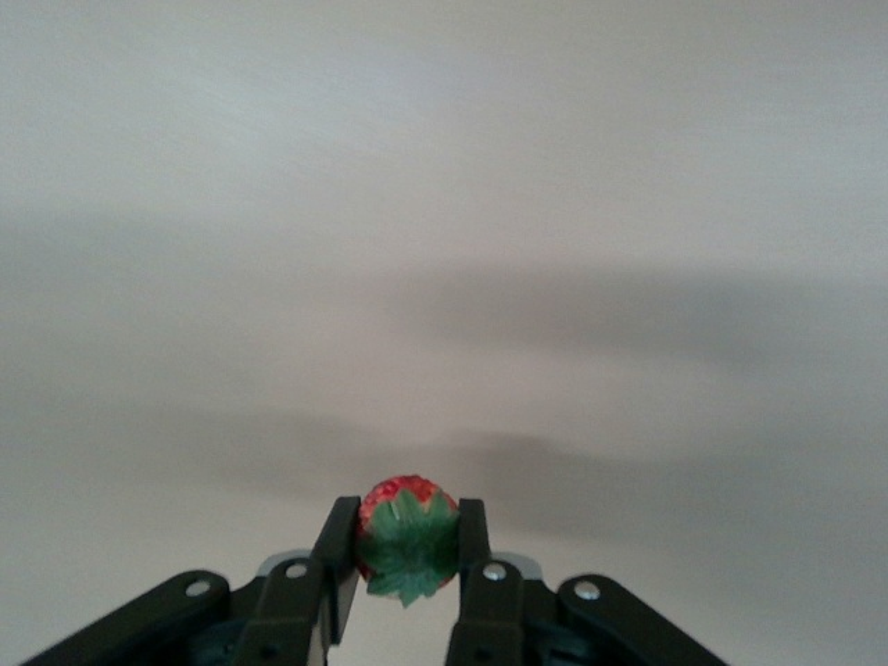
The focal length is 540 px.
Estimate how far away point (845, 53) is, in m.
0.175
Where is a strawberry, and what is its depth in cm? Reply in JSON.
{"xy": [408, 519], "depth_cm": 13.7}
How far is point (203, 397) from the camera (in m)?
0.217
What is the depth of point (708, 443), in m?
0.211
